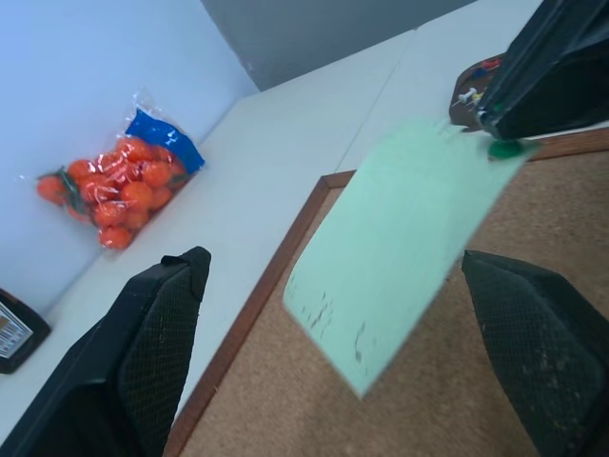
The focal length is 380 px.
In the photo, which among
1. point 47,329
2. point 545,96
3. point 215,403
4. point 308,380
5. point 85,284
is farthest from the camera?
point 85,284

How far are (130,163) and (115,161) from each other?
20mm

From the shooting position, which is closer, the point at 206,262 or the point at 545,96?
the point at 545,96

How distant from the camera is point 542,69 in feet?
0.22

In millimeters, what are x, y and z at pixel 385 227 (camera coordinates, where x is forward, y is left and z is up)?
(105, -22, 1)

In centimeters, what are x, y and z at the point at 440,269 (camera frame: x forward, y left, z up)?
(8.4, -3.0, -0.9)

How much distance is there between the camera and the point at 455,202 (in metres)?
0.09

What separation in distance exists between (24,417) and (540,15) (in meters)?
0.11

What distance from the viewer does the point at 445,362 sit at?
159 mm

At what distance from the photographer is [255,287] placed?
10.56 inches

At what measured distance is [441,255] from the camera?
0.279 feet

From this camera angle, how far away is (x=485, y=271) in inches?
3.69

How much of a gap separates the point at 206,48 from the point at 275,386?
73.7 centimetres

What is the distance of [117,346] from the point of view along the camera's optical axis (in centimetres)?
6.1

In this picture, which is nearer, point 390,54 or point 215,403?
point 215,403

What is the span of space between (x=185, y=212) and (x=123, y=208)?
3.55 inches

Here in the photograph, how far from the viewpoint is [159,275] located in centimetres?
7.9

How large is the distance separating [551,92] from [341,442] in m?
0.15

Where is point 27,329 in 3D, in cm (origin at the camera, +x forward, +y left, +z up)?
(42.6, 31.8, -11.3)

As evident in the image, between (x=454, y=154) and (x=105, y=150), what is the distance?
606 mm

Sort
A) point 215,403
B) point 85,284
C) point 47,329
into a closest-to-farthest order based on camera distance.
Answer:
point 215,403
point 47,329
point 85,284

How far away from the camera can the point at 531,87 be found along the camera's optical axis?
69 millimetres
